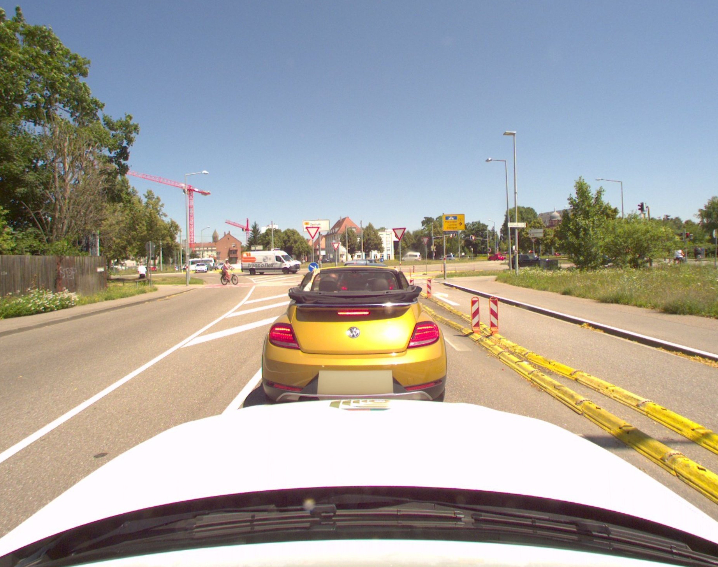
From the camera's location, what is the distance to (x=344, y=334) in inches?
138

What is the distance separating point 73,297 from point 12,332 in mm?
5915

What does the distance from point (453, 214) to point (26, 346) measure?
22787mm

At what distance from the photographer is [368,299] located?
3.80 meters

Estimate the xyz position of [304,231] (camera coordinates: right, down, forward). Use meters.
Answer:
(-3.69, -3.53, 25.27)

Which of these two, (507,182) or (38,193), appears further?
(507,182)

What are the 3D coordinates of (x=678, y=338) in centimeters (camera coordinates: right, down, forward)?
(528, 88, 639)

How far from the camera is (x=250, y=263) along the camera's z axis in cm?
4240

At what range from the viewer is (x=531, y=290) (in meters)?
15.0

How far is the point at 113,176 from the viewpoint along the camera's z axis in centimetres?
2286

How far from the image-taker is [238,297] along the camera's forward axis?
679 inches

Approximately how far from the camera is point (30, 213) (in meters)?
15.9

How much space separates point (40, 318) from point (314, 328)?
12753mm

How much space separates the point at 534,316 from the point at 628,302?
292 cm

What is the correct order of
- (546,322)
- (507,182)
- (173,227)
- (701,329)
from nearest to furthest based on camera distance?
(701,329), (546,322), (507,182), (173,227)

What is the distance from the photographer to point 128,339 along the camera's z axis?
26.7 ft

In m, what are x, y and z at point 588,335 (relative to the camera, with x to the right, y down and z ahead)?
(4.38, 0.96, 7.33)

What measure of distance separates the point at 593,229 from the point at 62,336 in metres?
25.2

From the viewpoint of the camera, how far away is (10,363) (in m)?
6.41

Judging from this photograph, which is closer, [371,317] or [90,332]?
[371,317]

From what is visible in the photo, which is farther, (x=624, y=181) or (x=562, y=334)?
(x=624, y=181)

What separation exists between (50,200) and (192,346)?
14.4 m

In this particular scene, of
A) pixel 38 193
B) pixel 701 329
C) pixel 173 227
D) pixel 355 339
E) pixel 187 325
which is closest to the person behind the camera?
pixel 355 339
